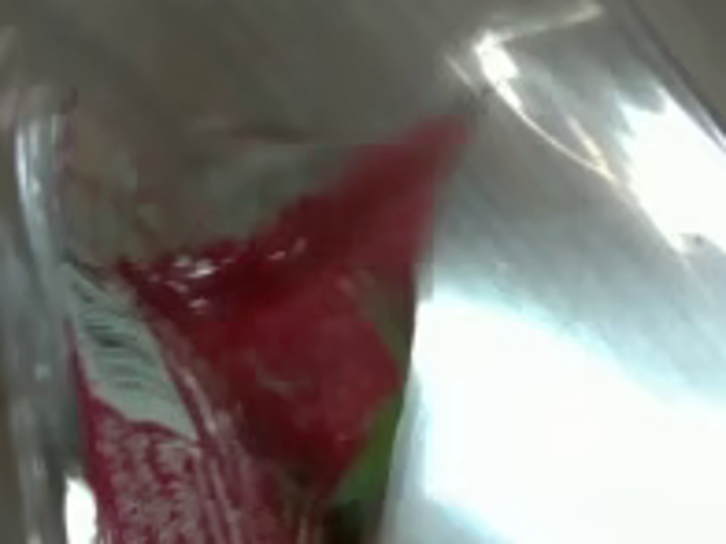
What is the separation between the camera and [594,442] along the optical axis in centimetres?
16.5

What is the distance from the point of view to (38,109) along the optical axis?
0.155 metres

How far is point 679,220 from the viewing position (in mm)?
165

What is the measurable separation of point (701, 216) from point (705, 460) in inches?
1.31

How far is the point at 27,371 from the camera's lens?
0.156 metres

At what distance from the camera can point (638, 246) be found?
6.47 inches

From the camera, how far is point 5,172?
155 millimetres

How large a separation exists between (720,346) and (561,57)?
4.5cm

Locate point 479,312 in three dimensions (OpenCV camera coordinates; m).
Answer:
(0.015, 0.005, 0.163)

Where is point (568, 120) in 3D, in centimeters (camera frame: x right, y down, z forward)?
(2.7, -2.1, 16.3)

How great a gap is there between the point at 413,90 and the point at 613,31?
28 mm

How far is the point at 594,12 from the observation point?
162 millimetres

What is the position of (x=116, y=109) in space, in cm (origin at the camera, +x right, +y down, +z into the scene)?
(-3.2, -2.1, 15.6)

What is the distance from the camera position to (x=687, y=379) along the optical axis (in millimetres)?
166

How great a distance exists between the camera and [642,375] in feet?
0.543

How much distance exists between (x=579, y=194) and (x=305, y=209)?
1.46 inches
